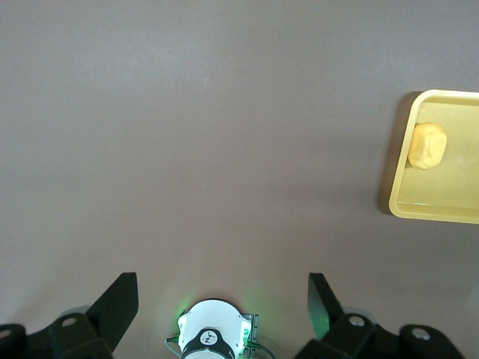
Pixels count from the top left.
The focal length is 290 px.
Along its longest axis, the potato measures 9.1 cm.
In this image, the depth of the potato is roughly 54.6 cm.
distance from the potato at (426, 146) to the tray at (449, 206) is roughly 17.0 cm
